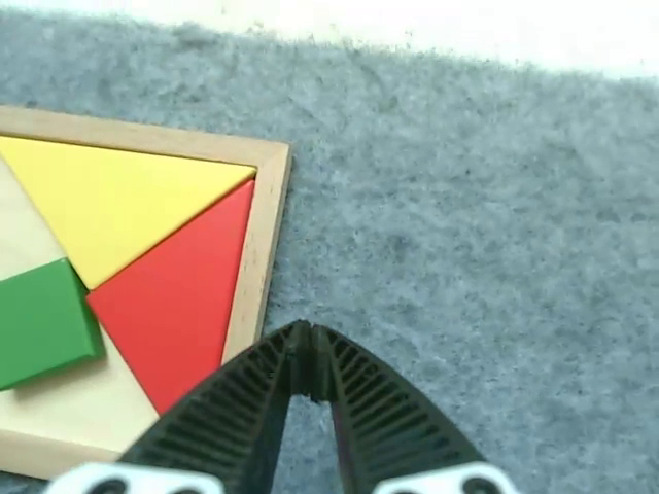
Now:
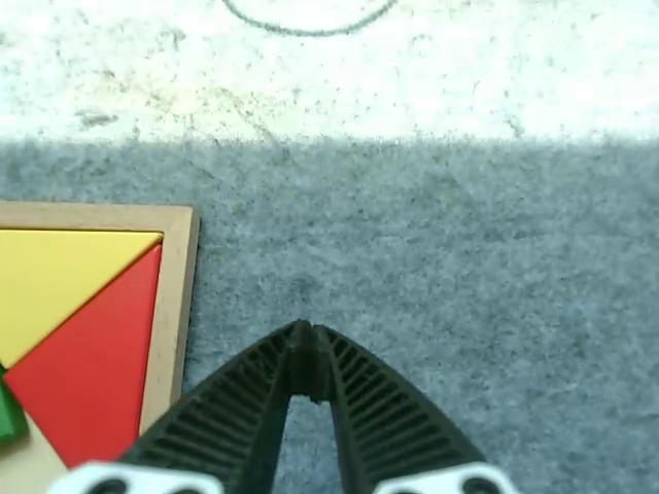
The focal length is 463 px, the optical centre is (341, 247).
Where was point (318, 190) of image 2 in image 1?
[424, 145]
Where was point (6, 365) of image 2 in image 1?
[90, 286]
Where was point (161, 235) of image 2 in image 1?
[254, 170]
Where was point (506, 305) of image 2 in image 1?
[612, 289]
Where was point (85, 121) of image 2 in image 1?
[183, 43]
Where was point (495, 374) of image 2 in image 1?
[592, 359]
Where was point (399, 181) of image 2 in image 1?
[512, 145]
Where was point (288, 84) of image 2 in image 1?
[401, 25]
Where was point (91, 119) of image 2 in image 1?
[188, 41]
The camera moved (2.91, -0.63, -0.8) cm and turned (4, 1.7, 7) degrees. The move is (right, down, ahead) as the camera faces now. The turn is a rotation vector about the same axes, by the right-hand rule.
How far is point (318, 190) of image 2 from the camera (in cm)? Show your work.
Match in image 1: (424, 145)
Lens distortion: small
With the camera's turn undone = (424, 145) rotated by (-4, -1.7, -7) degrees = (398, 170)
Parallax in x = 398 − 318 = 80 px
Pixels from centre = 398 − 341 = 57 px
Depth = (focal length × move right − pixels from centre × move ahead) ÷ parallax = (463 × 2.91 − 57 × (-0.8)) ÷ 80 = (1347.33 − (-45.6)) ÷ 80 = 1392.93 ÷ 80 = 17.4 cm
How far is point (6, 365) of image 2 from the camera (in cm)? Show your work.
Match in image 1: (90, 286)
Lens distortion: small
With the camera's turn undone = (90, 286) rotated by (-4, -1.7, -7) degrees = (78, 352)
Parallax in x = 78 − 6 = 72 px
Pixels from centre = 78 − 341 = -263 px
Depth = (focal length × move right − pixels from centre × move ahead) ÷ parallax = (463 × 2.91 − (-263) × (-0.8)) ÷ 72 = (1347.33 − 210.4) ÷ 72 = 1136.93 ÷ 72 = 15.8 cm
